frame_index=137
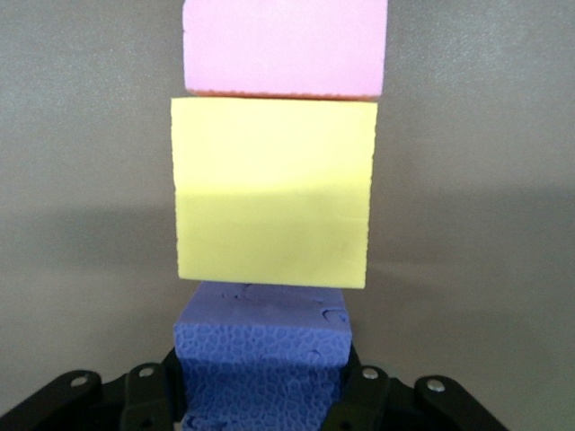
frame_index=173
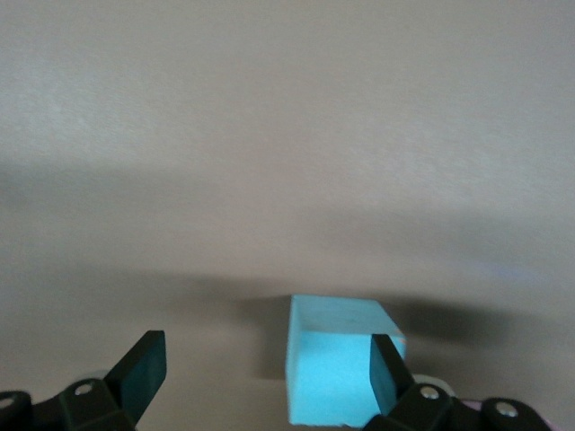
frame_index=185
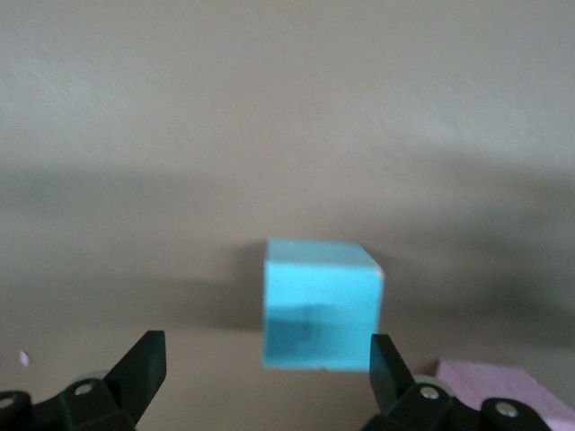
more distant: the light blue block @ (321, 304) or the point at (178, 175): the point at (178, 175)
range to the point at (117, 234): 22.9 cm
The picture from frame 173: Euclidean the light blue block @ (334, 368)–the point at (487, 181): 16.8 cm
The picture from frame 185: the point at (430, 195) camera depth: 23.4 cm
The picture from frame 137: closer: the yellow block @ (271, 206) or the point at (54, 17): the yellow block @ (271, 206)
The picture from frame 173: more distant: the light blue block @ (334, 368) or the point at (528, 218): the point at (528, 218)
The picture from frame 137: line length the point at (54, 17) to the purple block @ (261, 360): 17.0 cm
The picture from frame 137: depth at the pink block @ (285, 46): 10.2 cm
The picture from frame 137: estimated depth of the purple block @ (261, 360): 11.7 cm
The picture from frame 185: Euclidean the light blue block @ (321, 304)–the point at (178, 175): 12.3 cm
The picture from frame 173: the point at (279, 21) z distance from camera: 22.2 cm
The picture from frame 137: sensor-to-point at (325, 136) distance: 10.9 cm
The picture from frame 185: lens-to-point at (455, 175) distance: 23.3 cm
